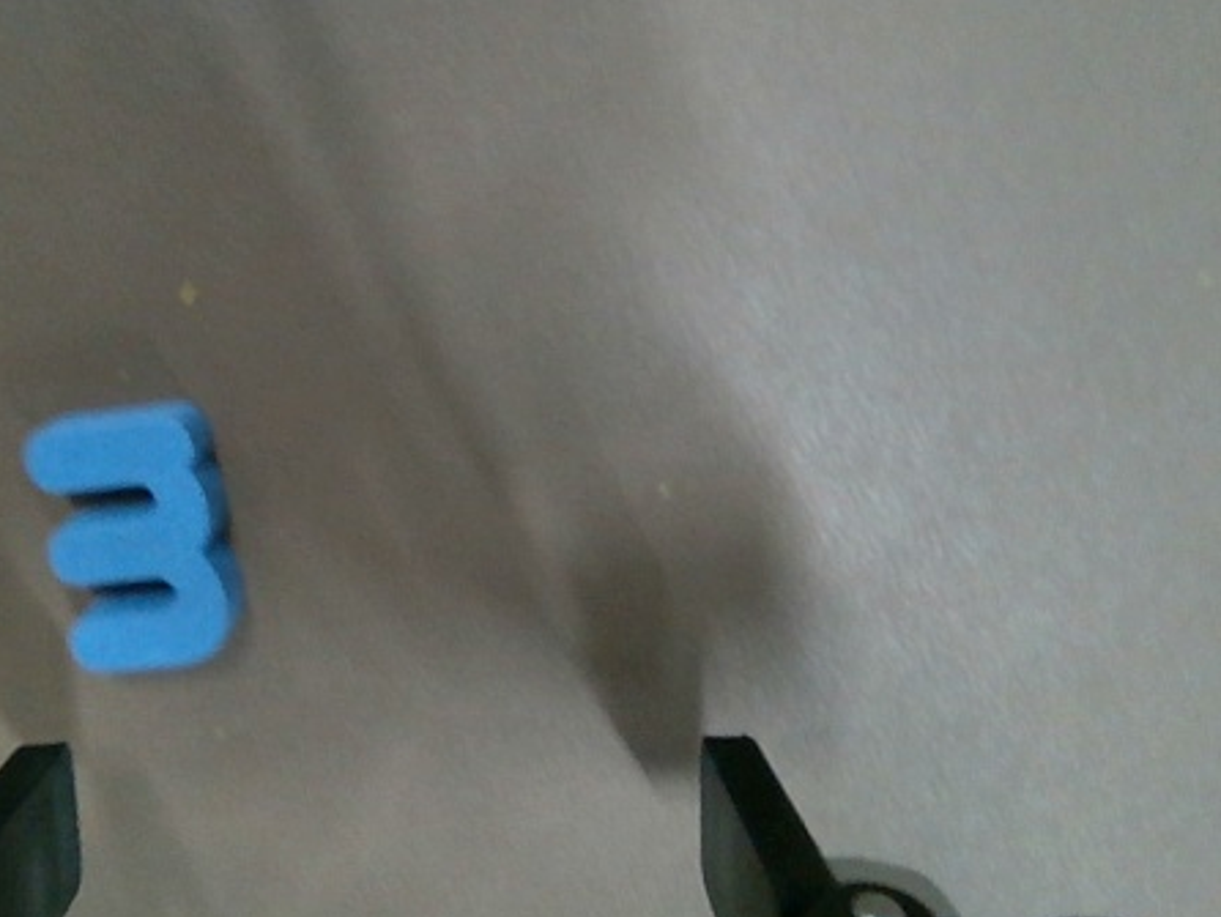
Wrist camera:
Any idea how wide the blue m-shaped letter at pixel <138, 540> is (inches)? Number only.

1

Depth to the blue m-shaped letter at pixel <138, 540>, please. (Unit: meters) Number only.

0.15

